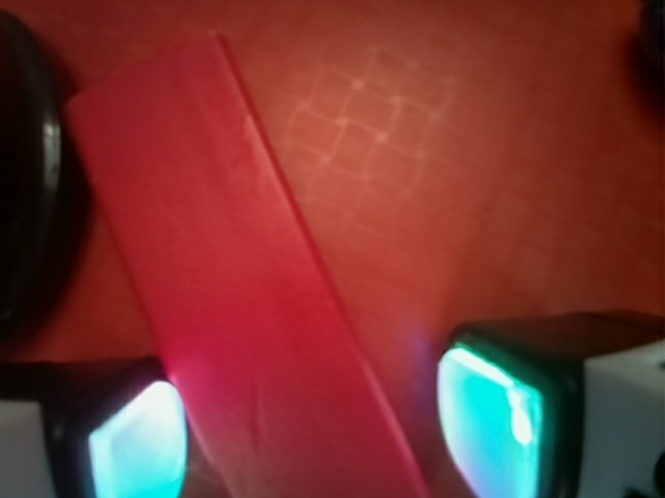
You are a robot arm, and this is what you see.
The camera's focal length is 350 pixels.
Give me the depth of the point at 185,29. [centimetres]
9.3 centimetres
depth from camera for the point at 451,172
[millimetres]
93 millimetres
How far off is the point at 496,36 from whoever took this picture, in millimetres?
95 millimetres
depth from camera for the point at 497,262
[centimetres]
9.2 centimetres
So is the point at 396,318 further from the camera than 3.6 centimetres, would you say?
yep
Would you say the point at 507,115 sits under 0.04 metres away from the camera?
nope
